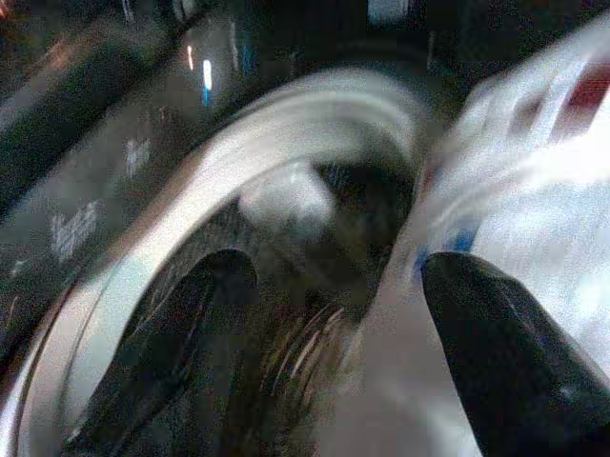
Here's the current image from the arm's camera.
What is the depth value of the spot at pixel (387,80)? about 0.341 metres
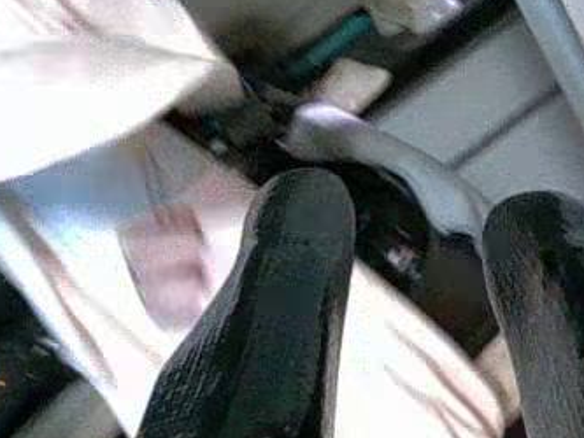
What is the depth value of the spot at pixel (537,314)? about 0.079 metres
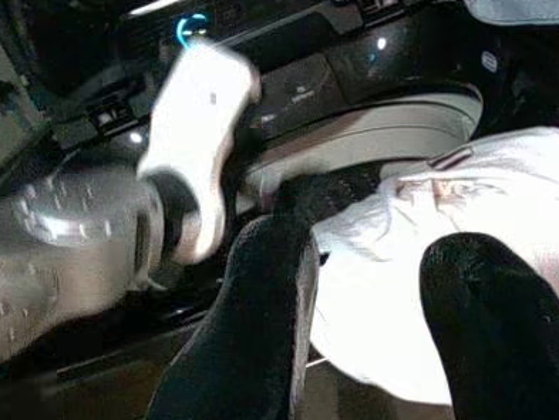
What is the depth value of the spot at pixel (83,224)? about 0.256 metres
